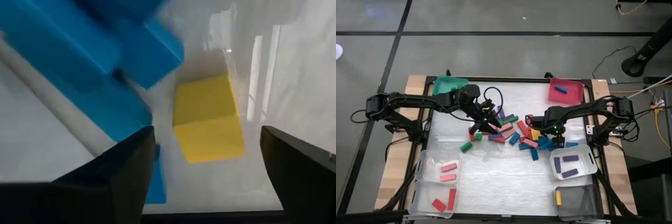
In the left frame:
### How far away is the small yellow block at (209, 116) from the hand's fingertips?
1.4 centimetres

